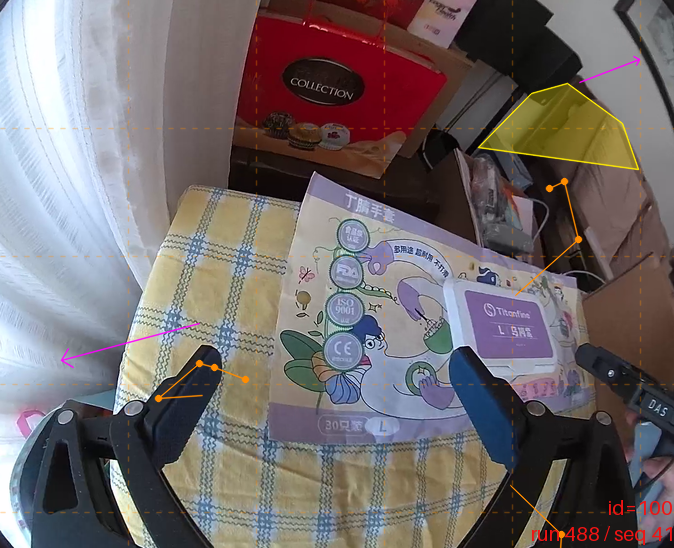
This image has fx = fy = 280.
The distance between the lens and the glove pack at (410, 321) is 152 mm.
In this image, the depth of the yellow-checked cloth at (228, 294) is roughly 139 mm.
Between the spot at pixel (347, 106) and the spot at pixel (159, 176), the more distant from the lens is the spot at pixel (347, 106).
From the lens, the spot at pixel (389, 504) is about 112 mm away.
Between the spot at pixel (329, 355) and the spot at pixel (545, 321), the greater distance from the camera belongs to the spot at pixel (545, 321).
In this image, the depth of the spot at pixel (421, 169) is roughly 568 mm.
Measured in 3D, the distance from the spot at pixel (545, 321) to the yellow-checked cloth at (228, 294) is 224 mm.
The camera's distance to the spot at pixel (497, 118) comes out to 663 mm.
